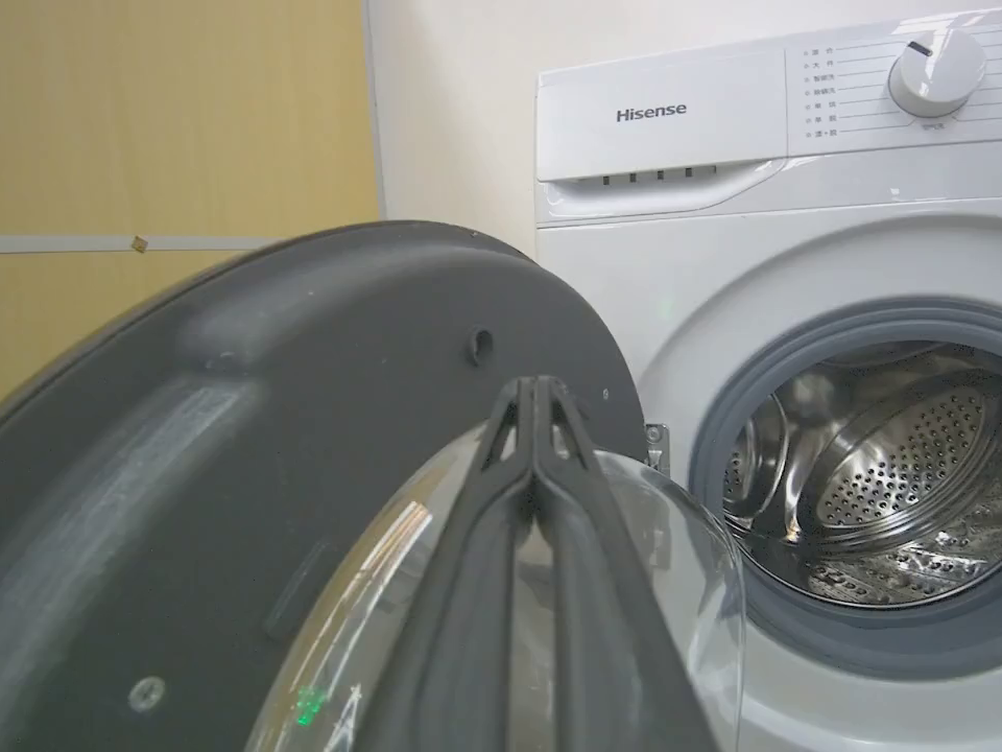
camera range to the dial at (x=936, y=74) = 12.8 in
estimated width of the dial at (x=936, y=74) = 2.4 in
